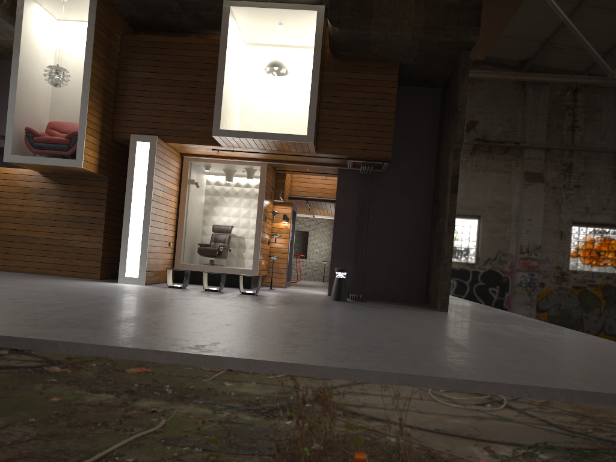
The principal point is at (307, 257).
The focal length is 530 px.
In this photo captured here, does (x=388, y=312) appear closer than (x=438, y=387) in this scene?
No

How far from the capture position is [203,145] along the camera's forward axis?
11.4 meters

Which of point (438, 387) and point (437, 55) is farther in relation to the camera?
point (437, 55)

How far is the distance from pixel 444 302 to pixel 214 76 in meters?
6.73

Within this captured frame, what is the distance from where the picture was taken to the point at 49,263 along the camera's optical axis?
1157 cm

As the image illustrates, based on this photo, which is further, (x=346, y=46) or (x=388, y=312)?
(x=346, y=46)

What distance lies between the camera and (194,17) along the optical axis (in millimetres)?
11362

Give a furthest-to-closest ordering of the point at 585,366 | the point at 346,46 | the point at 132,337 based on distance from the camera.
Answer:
the point at 346,46
the point at 585,366
the point at 132,337

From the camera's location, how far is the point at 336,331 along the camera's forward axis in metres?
6.08

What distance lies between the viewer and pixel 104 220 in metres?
11.5

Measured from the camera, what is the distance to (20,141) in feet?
35.1

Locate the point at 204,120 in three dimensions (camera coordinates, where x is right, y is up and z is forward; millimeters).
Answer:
(-2208, 2946, 11404)

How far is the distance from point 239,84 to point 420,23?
4.18 metres

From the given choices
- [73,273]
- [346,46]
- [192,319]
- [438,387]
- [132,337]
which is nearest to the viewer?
[438,387]

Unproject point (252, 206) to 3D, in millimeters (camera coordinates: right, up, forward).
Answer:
(-1476, 1368, 14289)

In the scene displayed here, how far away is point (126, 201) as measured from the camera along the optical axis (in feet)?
36.0

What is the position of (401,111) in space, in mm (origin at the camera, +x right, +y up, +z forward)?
(2204, 3441, 12555)

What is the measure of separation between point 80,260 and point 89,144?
102 inches

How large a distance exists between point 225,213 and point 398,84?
5511 millimetres

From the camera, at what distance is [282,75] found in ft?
37.2

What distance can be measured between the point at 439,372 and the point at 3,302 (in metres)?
5.02

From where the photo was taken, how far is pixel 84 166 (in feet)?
34.2

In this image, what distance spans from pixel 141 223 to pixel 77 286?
216 centimetres
